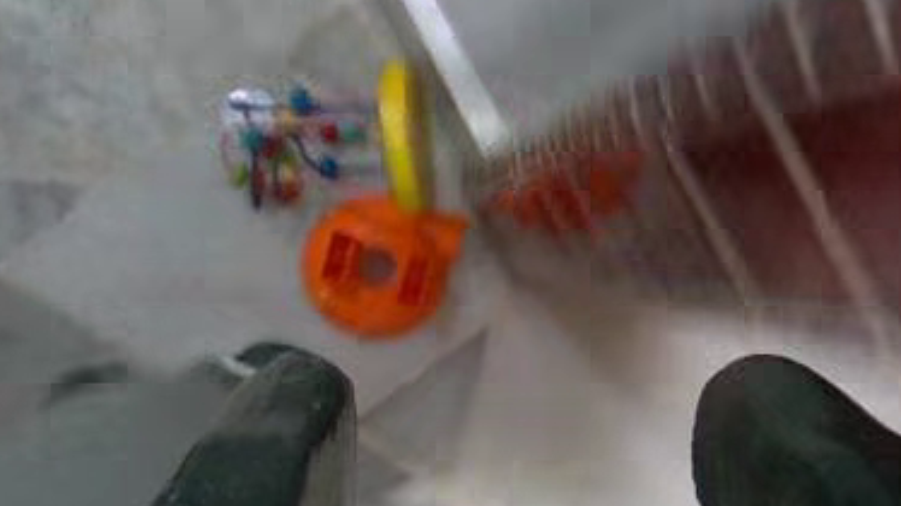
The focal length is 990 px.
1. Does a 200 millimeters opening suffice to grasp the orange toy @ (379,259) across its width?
yes
